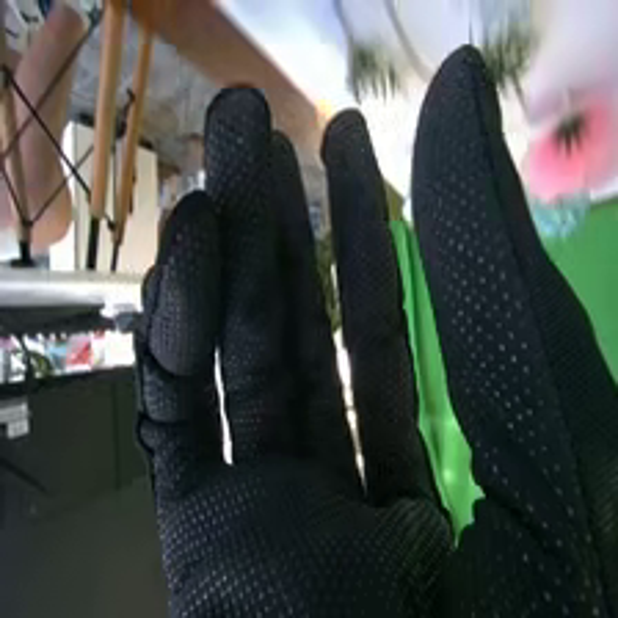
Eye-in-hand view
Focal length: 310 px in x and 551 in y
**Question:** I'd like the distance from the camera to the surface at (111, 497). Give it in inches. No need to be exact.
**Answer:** About 26 inches from the camera.

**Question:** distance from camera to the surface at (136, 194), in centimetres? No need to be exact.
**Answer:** It's 194 centimetres away.

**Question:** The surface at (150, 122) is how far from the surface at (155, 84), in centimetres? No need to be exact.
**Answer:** They're about 25 centimetres apart.

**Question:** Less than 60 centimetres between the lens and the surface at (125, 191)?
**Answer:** no

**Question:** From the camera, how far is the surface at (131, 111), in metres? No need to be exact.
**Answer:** Its depth is about 0.88 metres.

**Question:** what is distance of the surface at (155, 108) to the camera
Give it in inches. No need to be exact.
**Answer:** I'd say 72 inches.

